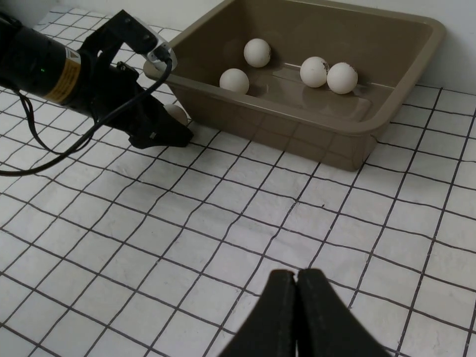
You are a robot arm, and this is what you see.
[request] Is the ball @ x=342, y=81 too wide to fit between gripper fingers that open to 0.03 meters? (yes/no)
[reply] yes
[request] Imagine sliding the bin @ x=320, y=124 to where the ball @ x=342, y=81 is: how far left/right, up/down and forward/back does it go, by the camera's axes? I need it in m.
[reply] 0.04 meters right, 0.08 meters up and 0.15 meters forward
